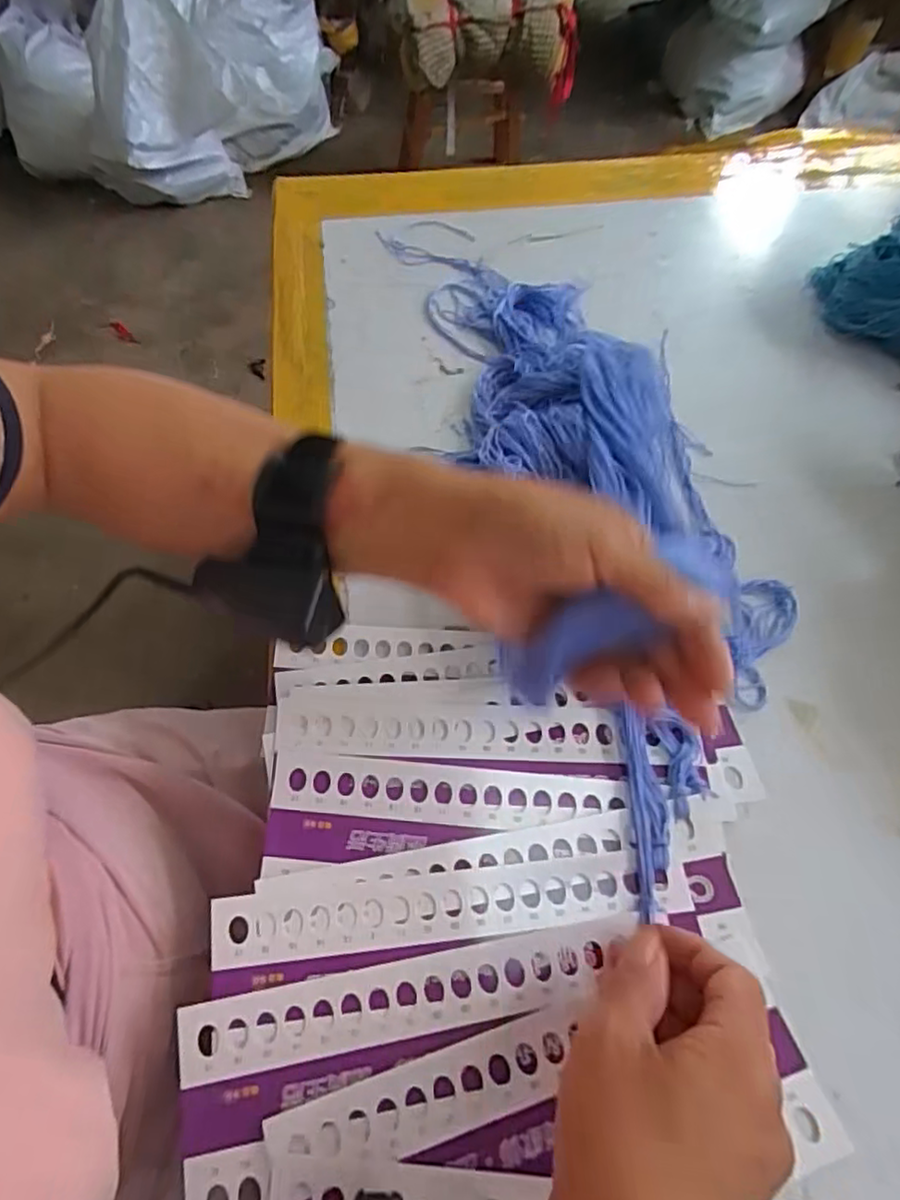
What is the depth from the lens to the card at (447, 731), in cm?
35.9
